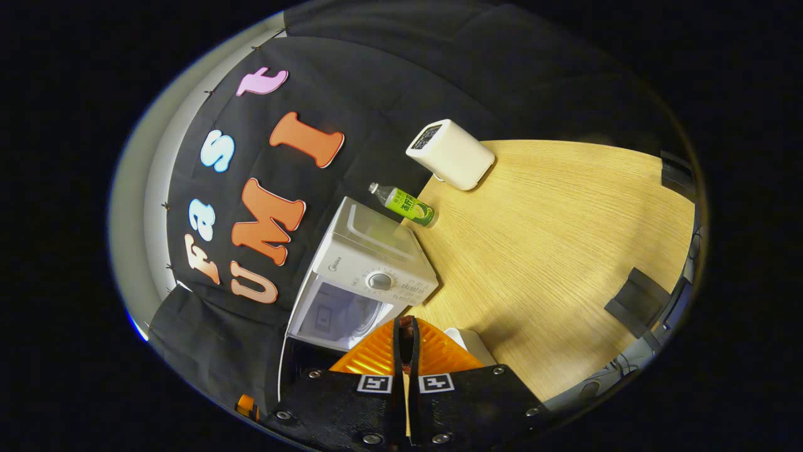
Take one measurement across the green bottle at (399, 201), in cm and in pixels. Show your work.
Actual size: about 20.0 cm
Endpoints: (370, 186), (433, 220)
Size in the image = sqrt((433 - 370)^2 + (220 - 186)^2) = 72 px
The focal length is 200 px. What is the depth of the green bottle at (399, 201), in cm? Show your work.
Depth = focal length * actual size / size in the image = 200 * 20.0 / 72 = 55.6 cm
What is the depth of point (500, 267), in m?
0.30
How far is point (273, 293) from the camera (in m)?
0.91
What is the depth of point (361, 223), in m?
0.42
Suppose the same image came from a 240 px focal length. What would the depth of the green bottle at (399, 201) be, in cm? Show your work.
Depth = focal length * actual size / size in the image = 240 * 20.0 / 72 = 66.7 cm
